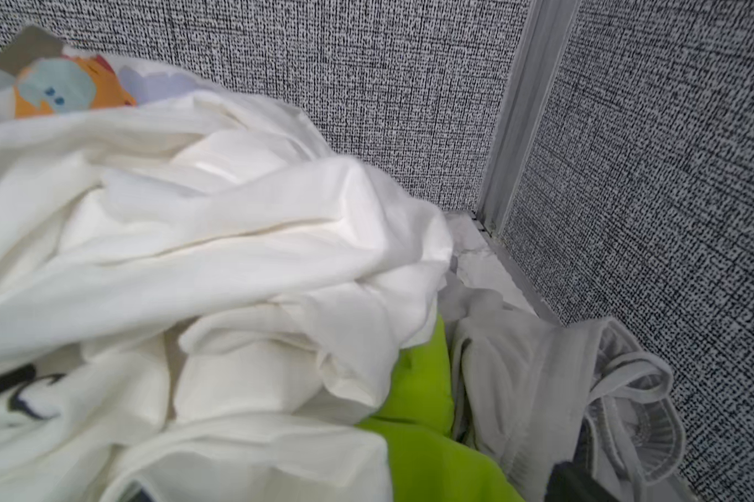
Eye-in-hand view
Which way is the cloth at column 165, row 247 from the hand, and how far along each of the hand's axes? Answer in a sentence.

Move the gripper 0.054 m to the left, 0.049 m up and 0.031 m forward.

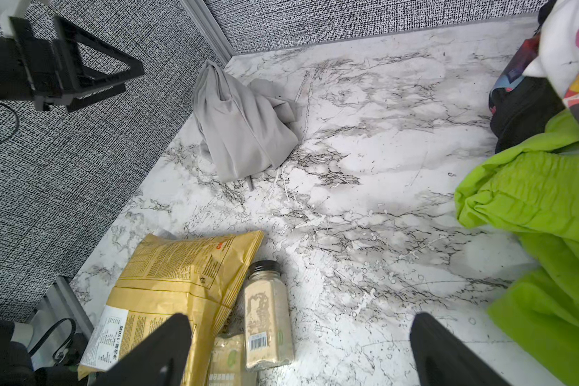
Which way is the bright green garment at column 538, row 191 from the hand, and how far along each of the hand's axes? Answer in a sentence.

Move the gripper 0.202 m to the right, 0.001 m up and 0.114 m forward.

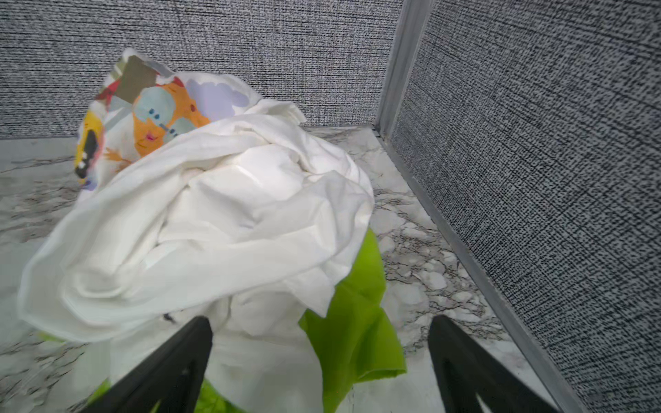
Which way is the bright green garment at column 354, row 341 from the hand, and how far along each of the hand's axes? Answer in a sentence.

Move the gripper 0.029 m to the right, 0.097 m down and 0.058 m forward.

